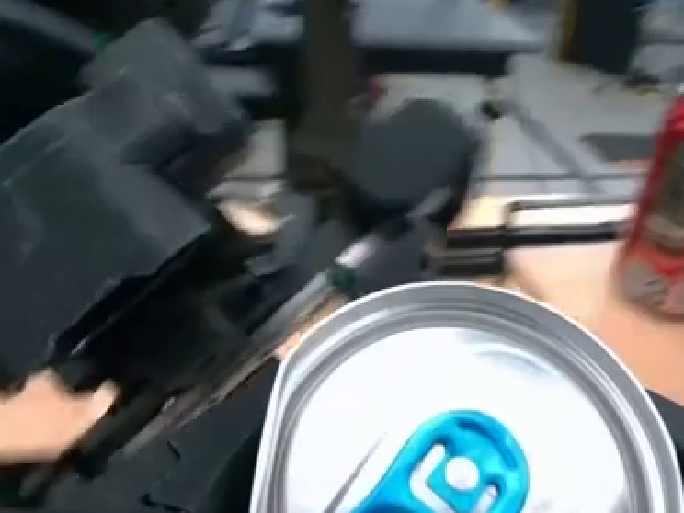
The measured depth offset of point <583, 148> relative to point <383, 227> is three hundred six centimetres.
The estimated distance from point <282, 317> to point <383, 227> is four centimetres.
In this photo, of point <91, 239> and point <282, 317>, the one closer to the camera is point <91, 239>.
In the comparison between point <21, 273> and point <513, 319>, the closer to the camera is point <513, 319>.
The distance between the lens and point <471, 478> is seven centimetres.
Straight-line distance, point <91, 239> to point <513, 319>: seven centimetres.
